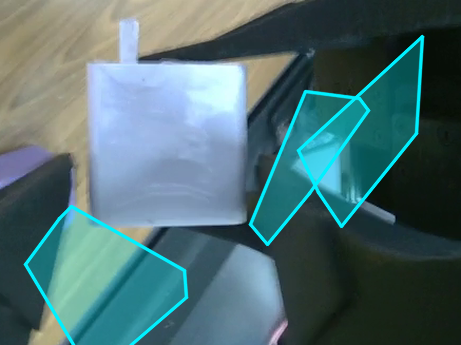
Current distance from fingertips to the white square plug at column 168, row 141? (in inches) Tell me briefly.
Approximately 0.5 inches.
